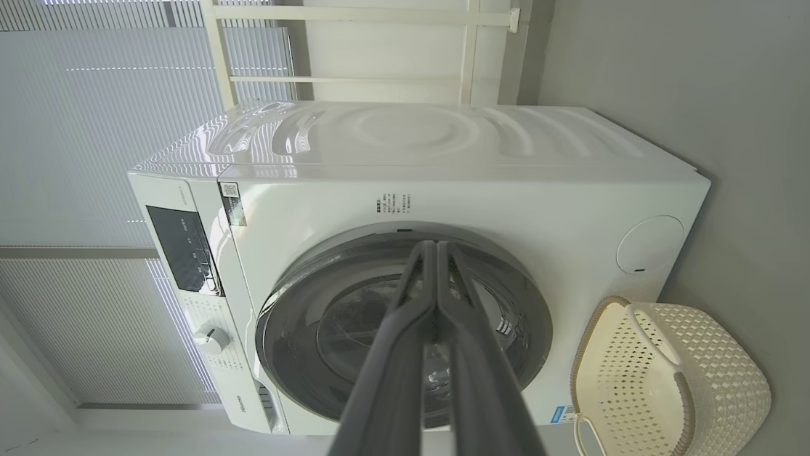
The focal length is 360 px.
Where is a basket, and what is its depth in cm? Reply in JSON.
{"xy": [724, 383], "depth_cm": 38.2}
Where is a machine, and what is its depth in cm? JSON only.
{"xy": [470, 180], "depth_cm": 44.5}
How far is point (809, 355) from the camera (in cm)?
36.5
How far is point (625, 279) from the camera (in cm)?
54.1
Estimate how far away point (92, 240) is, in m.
1.475
